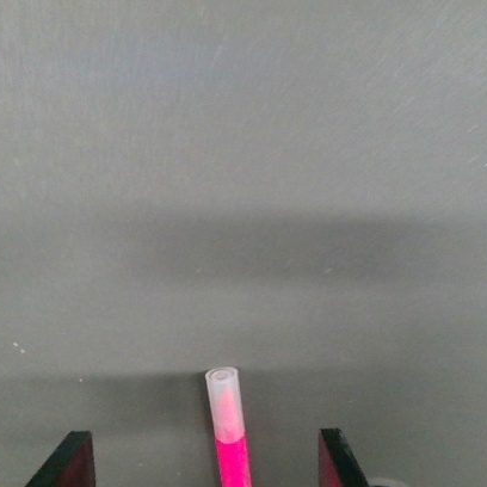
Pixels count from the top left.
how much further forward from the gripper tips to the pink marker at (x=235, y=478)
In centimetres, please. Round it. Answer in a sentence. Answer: Projected onto the approach axis, the distance from the fingertips to the pink marker at (x=235, y=478) comes to 7 cm.
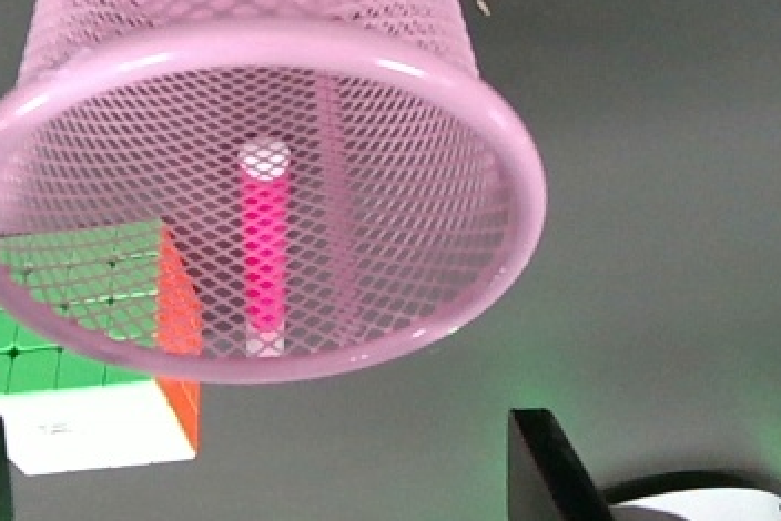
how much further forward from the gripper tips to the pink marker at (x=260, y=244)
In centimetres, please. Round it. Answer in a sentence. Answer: Projected onto the approach axis, the distance from the fingertips to the pink marker at (x=260, y=244) comes to 2 cm.
